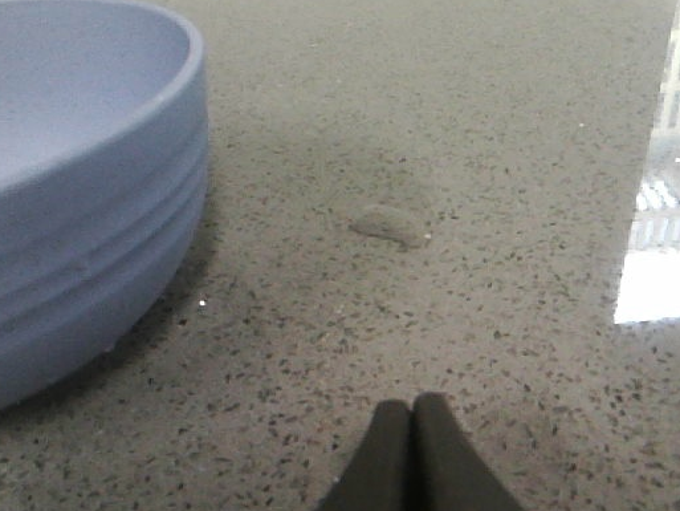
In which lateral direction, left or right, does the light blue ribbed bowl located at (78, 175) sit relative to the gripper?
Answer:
For the light blue ribbed bowl located at (78, 175), it's left.
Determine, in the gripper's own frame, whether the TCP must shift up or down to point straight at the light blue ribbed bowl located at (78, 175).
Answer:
To aim directly at the light blue ribbed bowl located at (78, 175), the end effector must shift, in its own frame, up.
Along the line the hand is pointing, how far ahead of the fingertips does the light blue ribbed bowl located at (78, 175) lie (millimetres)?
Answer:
The light blue ribbed bowl located at (78, 175) is 20mm ahead.
